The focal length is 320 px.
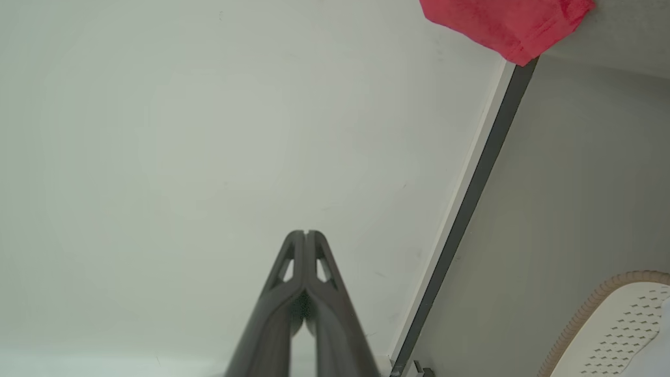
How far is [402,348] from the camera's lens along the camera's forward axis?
1.04m

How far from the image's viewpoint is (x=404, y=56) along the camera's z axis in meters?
0.64

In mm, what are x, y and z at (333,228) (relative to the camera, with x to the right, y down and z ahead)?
(-5, 99, 799)

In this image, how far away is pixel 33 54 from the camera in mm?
536

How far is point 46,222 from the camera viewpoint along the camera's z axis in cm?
68.3

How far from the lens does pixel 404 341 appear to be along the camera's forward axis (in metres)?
1.03

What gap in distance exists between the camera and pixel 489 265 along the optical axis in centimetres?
75.1

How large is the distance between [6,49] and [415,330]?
1207 mm

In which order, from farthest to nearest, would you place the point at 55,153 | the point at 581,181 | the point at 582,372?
the point at 55,153
the point at 581,181
the point at 582,372

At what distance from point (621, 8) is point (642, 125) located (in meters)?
0.37

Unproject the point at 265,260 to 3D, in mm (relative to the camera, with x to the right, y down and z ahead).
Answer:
(-182, 187, 817)

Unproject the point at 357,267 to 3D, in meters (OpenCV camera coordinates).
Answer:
(0.061, 0.218, 0.872)

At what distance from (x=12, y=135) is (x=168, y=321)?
59.9 cm

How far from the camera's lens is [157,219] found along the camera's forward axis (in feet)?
2.37

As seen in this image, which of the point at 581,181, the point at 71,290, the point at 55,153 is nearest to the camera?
the point at 581,181

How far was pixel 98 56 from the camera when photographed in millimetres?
558

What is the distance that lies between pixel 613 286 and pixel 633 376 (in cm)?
16.6

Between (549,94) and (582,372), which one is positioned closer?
(582,372)

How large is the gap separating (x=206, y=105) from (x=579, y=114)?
0.67 meters

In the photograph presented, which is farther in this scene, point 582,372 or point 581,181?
point 581,181

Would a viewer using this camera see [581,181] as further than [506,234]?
No

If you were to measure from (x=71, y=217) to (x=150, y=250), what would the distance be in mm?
187

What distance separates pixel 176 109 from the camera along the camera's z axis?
2.036 feet
